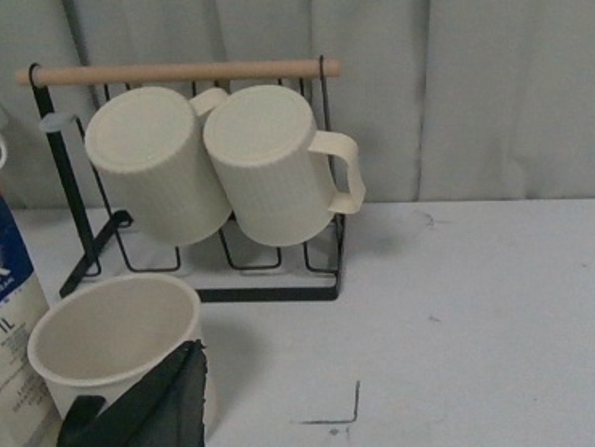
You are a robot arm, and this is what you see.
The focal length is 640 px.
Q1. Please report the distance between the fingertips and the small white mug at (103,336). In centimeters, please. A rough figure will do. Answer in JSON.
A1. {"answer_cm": 37}

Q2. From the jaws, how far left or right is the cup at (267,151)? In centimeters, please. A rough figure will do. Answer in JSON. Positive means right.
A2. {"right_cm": -9}

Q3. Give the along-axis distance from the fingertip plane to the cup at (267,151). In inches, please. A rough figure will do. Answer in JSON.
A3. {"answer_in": 12}

